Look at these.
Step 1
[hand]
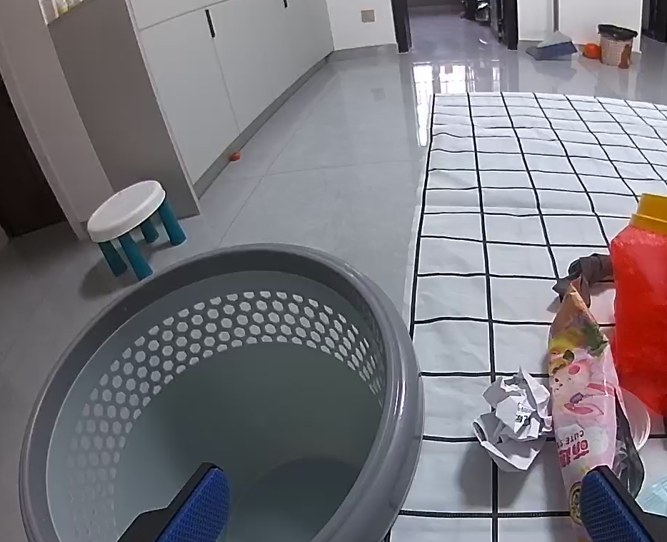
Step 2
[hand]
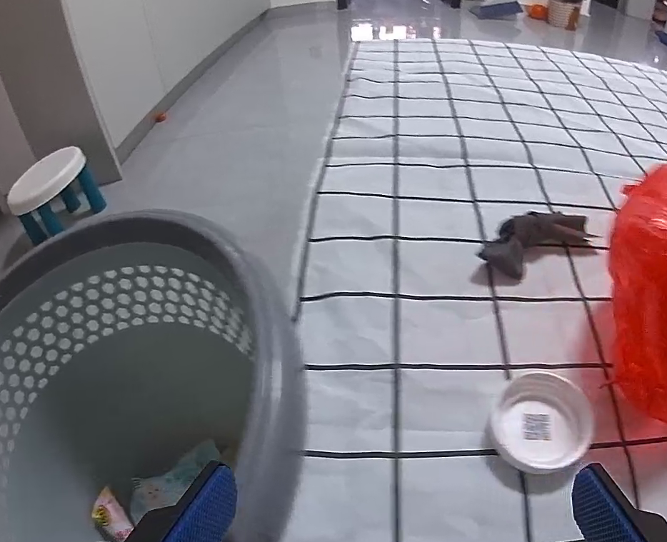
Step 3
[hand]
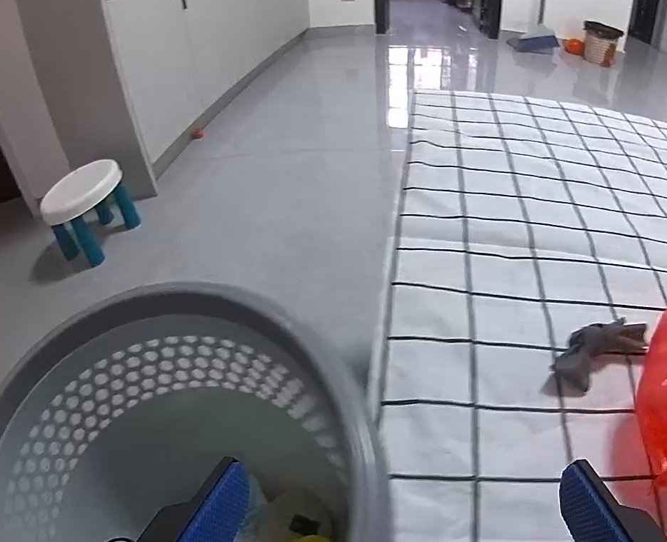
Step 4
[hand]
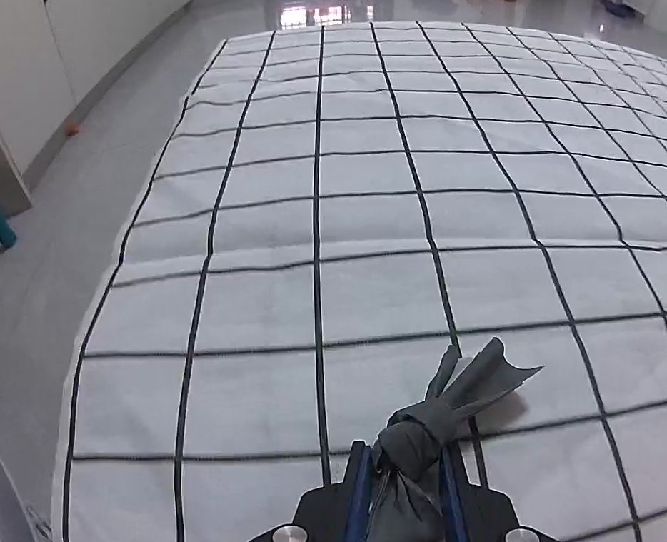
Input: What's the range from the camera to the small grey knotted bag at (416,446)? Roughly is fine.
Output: 0.1 m
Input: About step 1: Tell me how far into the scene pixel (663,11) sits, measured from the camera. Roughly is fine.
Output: 2.9 m
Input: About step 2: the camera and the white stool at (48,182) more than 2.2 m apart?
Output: No
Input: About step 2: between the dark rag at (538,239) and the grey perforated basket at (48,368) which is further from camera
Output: The grey perforated basket
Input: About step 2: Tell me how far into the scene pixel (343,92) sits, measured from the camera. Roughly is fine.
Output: 0.4 m
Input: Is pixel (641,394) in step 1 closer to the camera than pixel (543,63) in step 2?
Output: Yes
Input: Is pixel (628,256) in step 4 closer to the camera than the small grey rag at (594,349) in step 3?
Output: Yes
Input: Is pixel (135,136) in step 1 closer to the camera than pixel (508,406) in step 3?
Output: No
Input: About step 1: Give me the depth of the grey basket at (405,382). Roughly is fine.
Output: 0.2 m
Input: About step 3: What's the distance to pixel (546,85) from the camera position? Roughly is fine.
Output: 1.9 m
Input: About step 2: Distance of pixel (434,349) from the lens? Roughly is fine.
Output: 0.2 m
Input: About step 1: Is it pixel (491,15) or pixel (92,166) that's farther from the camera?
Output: Pixel (491,15)
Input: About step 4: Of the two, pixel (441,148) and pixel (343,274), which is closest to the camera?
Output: Pixel (343,274)
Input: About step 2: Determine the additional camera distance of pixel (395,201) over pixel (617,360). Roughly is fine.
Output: 0.1 m
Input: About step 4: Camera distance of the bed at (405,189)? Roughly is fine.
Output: 0.2 m
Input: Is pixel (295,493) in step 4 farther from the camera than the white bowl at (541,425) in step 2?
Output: No
